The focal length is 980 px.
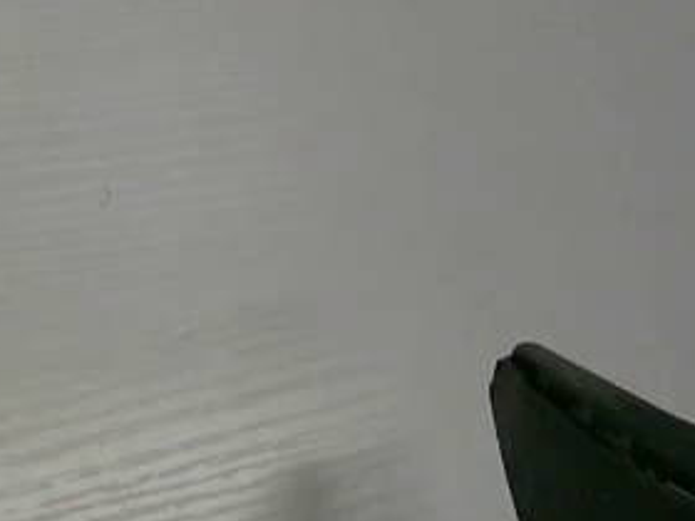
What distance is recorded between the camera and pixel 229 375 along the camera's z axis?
0.624ft

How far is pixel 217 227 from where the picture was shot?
199 mm

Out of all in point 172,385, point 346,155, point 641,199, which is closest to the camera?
point 172,385

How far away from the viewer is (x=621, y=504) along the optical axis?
0.363ft

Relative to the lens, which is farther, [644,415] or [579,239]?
[579,239]

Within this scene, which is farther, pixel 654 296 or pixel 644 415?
pixel 654 296

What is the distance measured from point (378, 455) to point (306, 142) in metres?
0.068

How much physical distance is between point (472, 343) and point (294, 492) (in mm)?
51

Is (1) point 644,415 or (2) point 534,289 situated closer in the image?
(1) point 644,415

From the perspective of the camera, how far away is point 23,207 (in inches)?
7.32

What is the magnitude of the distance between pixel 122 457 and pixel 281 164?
0.071 meters

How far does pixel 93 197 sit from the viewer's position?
192mm

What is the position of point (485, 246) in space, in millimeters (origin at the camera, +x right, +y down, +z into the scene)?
(30, -3, 221)

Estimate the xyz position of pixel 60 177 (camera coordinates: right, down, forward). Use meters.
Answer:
(-0.058, -0.017, 0.190)

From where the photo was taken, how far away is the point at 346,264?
207 millimetres

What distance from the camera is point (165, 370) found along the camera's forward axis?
7.32 inches

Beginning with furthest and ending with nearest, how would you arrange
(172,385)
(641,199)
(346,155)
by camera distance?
(641,199) → (346,155) → (172,385)

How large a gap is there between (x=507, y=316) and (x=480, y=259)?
0.045 ft

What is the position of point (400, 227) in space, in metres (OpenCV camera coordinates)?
(0.011, -0.007, 0.215)

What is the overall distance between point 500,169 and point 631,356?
5.0 cm

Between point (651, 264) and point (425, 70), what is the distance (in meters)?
0.068

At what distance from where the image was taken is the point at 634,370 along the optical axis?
0.223 metres

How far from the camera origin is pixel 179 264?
0.194 m
